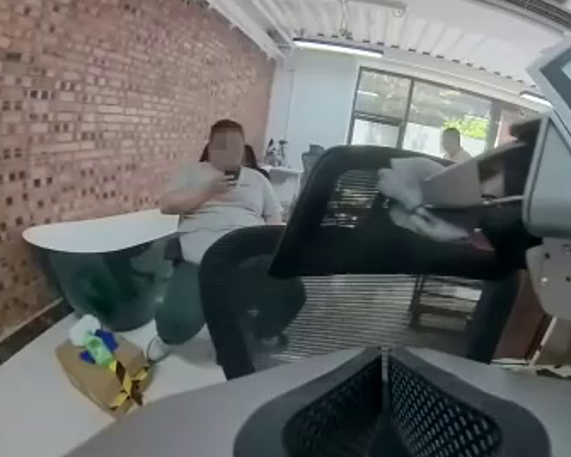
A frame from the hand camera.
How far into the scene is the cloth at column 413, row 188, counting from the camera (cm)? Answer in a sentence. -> Measured from the camera, the cloth at column 413, row 188 is 18.5 centimetres away.
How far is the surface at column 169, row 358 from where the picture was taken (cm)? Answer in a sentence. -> The camera's distance to the surface at column 169, row 358 comes out to 137.3 centimetres.
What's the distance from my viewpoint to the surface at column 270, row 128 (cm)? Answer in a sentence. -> The camera sees the surface at column 270, row 128 at a depth of 387.5 centimetres.
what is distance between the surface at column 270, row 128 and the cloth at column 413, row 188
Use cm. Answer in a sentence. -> The cloth at column 413, row 188 lies at a distance from the surface at column 270, row 128 of about 398.5 centimetres.
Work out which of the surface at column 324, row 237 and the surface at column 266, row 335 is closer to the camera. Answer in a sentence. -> From the camera's viewpoint, the closer of the surface at column 324, row 237 and the surface at column 266, row 335 is the surface at column 324, row 237.
